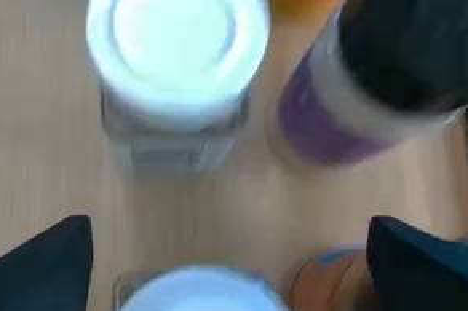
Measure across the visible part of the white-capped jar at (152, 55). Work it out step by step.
Real span: about 4.1 cm
Edges: (90, 55), (262, 55)
Span in the image = 262 - 90 = 172 px
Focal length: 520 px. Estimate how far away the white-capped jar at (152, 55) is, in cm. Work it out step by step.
Depth = focal length * real span / span in the image = 520 * 4.1 / 172 = 12.4 cm
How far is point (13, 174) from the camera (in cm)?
22.3
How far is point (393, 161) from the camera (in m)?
0.273
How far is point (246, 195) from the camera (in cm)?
22.5
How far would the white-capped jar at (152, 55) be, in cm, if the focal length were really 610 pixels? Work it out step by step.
Depth = focal length * real span / span in the image = 610 * 4.1 / 172 = 14.5 cm
